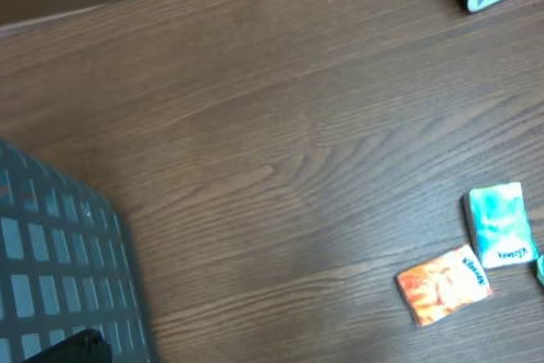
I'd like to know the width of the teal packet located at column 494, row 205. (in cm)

5.1

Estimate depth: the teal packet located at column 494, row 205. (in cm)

38.4

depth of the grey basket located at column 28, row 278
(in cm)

25.2

